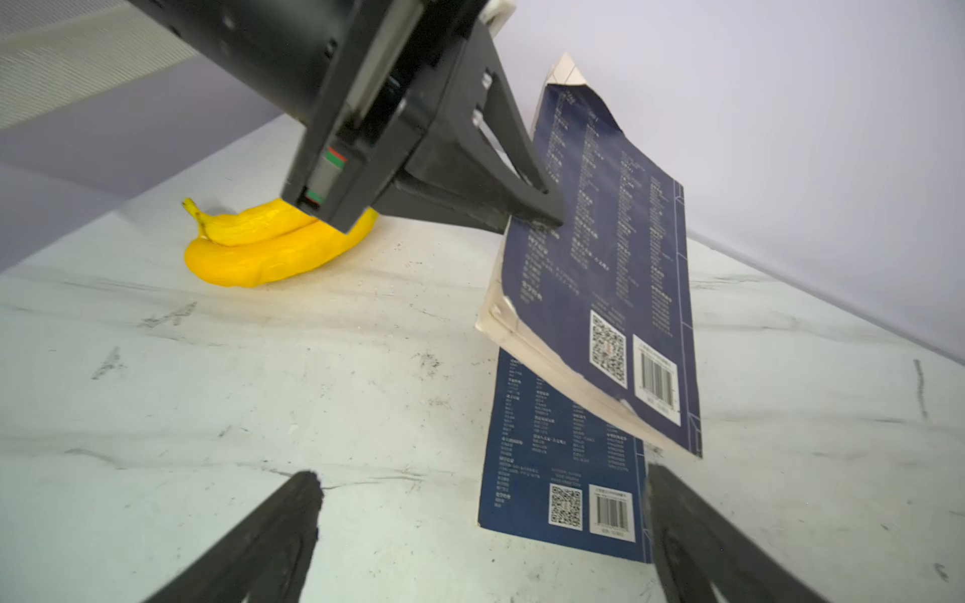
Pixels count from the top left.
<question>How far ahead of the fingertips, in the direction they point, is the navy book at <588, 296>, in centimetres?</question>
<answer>about 7.1 cm</answer>
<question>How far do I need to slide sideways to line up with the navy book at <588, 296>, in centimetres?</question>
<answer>right 5.1 cm</answer>
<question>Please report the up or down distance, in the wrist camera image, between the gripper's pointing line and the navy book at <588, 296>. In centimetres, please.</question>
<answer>up 1.8 cm</answer>
